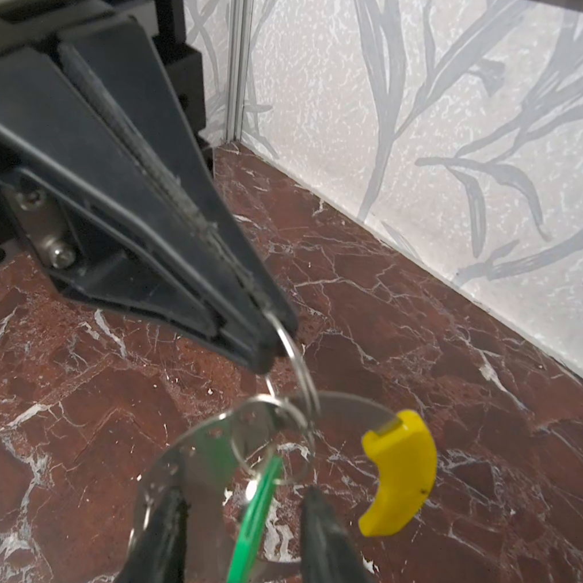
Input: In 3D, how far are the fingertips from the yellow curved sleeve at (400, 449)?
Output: about 5.0cm
